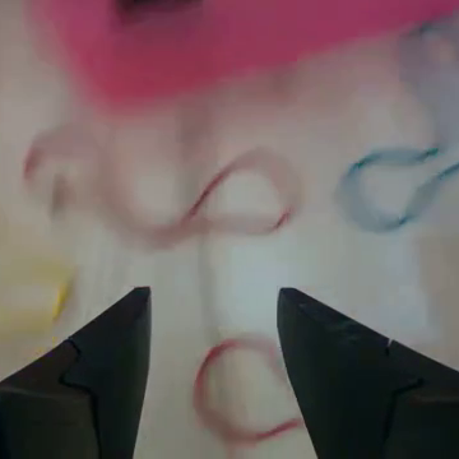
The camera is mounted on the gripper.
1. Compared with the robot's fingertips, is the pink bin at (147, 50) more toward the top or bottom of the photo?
top
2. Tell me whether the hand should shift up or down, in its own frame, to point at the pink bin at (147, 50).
up
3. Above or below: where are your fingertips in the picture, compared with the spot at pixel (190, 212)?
below
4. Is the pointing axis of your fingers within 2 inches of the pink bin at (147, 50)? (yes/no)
no
